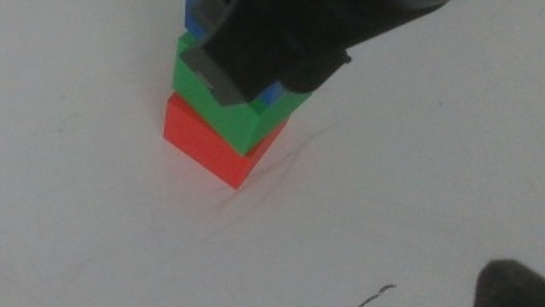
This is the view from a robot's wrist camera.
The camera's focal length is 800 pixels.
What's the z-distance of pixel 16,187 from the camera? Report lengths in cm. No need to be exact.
42
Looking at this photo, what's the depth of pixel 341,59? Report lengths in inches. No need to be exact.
10
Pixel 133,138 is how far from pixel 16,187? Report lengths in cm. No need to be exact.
7
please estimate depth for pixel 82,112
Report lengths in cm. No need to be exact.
44
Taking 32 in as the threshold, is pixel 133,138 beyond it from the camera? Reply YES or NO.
NO
